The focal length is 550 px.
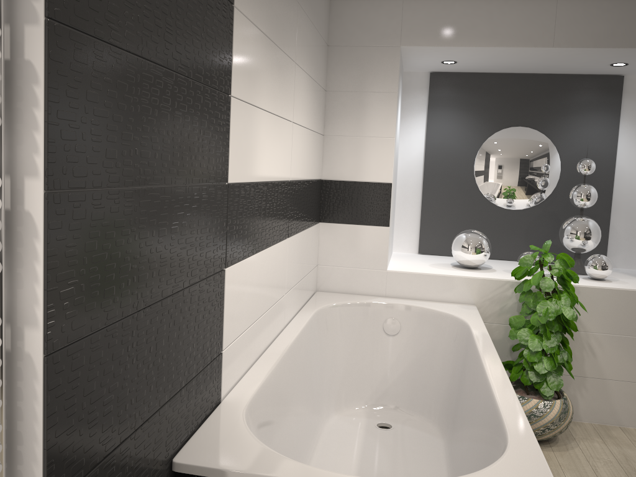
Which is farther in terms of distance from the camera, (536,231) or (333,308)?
(536,231)

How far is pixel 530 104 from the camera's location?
4055mm

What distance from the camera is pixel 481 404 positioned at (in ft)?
7.30

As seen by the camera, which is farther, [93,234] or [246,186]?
[246,186]

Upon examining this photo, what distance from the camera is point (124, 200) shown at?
3.79ft

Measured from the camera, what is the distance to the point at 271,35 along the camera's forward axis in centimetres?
218

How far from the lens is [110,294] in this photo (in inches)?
44.2

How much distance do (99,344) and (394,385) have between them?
8.34 feet

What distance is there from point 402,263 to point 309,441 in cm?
146

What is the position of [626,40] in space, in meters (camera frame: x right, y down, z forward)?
(1.78, -1.04, 3.16)

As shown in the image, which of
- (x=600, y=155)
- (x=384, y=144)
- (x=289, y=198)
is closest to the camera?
(x=289, y=198)

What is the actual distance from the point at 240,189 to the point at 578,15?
2449mm

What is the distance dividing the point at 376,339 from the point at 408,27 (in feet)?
6.30

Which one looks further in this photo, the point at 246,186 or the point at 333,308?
the point at 333,308

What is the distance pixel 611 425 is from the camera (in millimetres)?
3354

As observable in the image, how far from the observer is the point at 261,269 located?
224cm

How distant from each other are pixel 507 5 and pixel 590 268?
1701mm

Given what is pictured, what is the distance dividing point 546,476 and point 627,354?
2214mm

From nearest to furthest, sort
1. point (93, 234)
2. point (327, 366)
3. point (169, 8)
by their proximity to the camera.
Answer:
point (93, 234) → point (169, 8) → point (327, 366)

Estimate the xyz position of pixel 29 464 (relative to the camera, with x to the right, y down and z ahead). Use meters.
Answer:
(-0.50, 0.42, 0.96)

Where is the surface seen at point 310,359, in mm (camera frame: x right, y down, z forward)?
(-41, 731, 2884)

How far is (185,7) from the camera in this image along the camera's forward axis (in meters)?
1.39

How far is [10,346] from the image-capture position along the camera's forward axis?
95 cm
